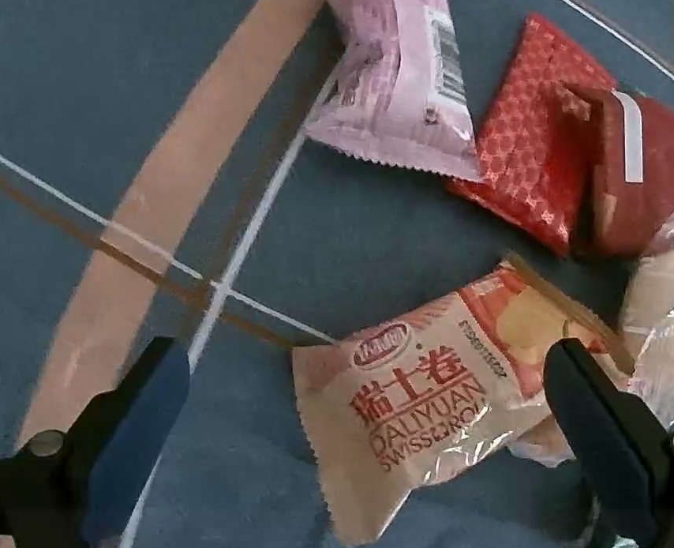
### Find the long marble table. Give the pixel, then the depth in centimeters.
long marble table not visible

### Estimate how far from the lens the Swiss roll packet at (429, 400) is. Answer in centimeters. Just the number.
12.3

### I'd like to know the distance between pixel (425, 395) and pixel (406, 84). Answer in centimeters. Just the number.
9.3

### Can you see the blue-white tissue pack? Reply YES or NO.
NO

